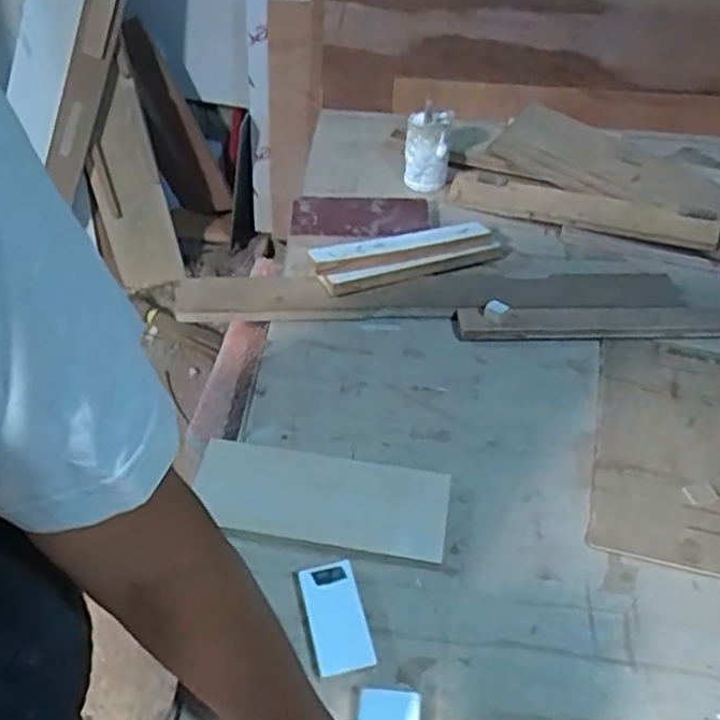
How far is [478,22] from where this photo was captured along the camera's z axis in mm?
1416

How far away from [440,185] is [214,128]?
41.41 inches

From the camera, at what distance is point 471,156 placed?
104.3 cm

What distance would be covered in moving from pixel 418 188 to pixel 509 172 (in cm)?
12.9

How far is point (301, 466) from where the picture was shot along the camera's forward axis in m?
0.711

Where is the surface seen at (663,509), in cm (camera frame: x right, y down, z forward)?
(29.6, 14.6, 70.3)

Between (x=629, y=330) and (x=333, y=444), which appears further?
(x=629, y=330)

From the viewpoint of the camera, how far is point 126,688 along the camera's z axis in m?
1.256

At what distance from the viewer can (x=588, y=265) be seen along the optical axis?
0.952 metres

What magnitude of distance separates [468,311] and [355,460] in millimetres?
247

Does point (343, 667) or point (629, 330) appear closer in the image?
point (343, 667)

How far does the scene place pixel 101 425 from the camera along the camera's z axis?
267mm

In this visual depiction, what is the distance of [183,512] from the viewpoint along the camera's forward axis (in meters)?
0.356

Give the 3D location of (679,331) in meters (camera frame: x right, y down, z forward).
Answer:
(0.380, -0.034, 0.855)

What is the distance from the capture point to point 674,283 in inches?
36.26

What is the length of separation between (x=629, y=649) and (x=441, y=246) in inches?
19.76

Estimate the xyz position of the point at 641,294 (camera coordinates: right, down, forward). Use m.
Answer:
(0.348, -0.081, 0.887)

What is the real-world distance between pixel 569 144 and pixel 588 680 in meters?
0.699

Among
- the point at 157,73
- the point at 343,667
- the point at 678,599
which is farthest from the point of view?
the point at 157,73

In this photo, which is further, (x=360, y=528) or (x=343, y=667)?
(x=360, y=528)

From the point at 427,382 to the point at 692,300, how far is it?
1.186 feet

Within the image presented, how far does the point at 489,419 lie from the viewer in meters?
0.776

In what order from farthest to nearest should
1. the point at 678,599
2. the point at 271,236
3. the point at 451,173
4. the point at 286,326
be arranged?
the point at 271,236, the point at 451,173, the point at 286,326, the point at 678,599
